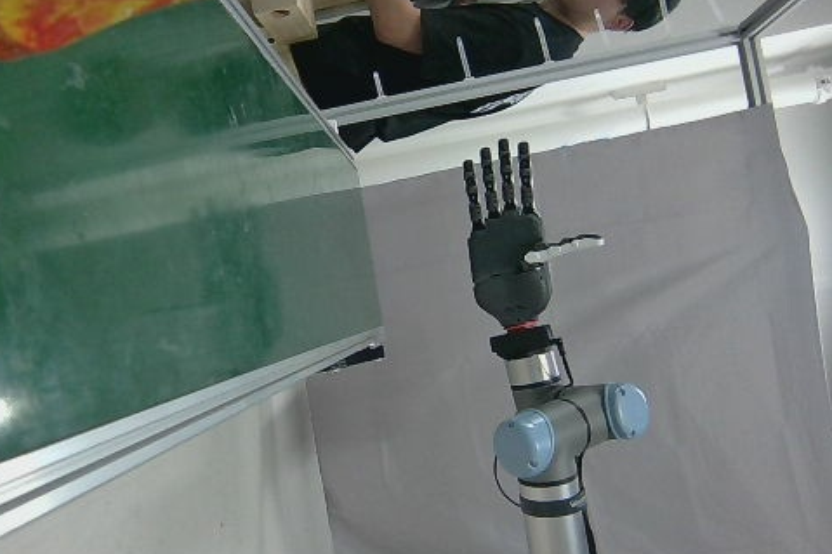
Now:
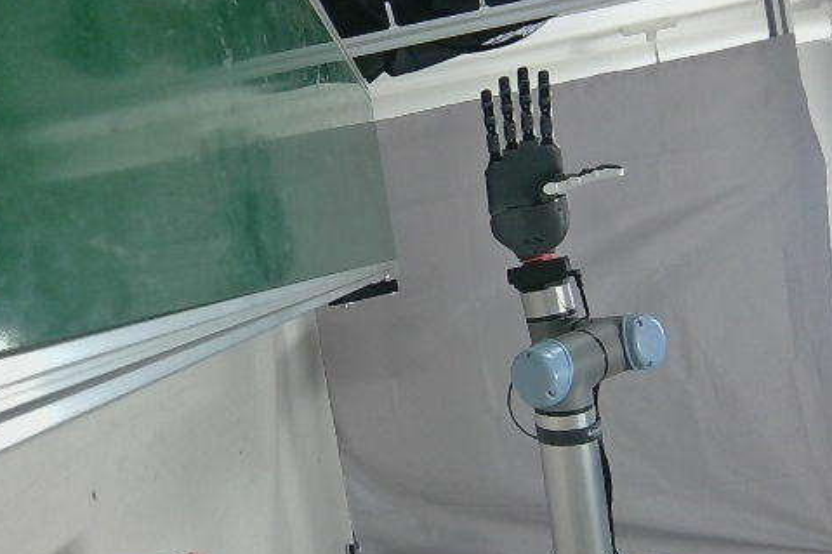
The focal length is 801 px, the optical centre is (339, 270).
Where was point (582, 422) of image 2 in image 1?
[565, 493]
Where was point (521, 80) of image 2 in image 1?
[502, 151]
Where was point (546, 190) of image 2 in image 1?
[527, 258]
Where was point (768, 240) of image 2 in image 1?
[753, 305]
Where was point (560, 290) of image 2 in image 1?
[543, 358]
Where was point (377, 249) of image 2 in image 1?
[364, 317]
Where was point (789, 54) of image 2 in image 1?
[768, 124]
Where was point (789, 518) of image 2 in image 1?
out of view
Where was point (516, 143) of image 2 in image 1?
[498, 212]
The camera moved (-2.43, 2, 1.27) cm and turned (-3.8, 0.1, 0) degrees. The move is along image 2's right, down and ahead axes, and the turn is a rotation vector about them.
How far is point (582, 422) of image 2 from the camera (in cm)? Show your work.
In image 1: (565, 493)
Lens distortion: small
Without the rotation = (565, 493) rotated by (3.8, -0.1, 0) degrees = (560, 437)
Parallax in x = 560 - 582 = -22 px
Pixels from centre = 560 - 339 = 221 px
Depth = (focal length * move right - pixels from centre * move ahead) / parallax = (801 * (-2.43) - 221 * 1.27) / (-22) = (-1946.43 - 280.67) / (-22) = -2227.1 / (-22) = 101.2 cm
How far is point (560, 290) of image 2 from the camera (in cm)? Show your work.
In image 1: (543, 358)
Lens distortion: small
Without the rotation = (543, 358) rotated by (3.8, -0.1, 0) degrees = (540, 305)
Parallax in x = 540 - 560 = -20 px
Pixels from centre = 540 - 339 = 201 px
Depth = (focal length * move right - pixels from centre * move ahead) / parallax = (801 * (-2.43) - 201 * 1.27) / (-20) = (-1946.43 - 255.27) / (-20) = -2201.7 / (-20) = 110.1 cm
